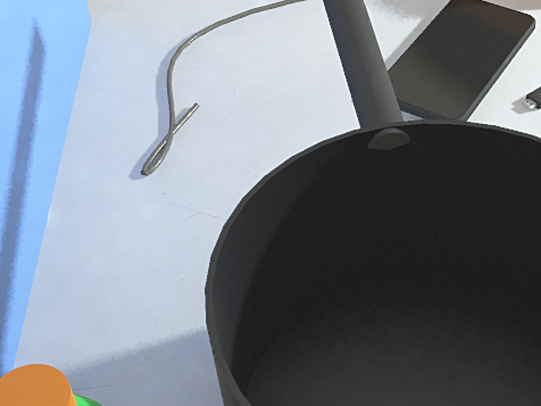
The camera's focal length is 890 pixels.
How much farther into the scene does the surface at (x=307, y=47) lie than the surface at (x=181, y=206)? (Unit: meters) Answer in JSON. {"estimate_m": 0.109}
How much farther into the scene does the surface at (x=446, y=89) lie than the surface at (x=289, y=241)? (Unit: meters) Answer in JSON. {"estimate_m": 0.166}
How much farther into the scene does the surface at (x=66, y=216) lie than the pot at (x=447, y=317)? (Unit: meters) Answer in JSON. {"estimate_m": 0.074}
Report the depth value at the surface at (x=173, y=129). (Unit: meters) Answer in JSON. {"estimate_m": 0.604}
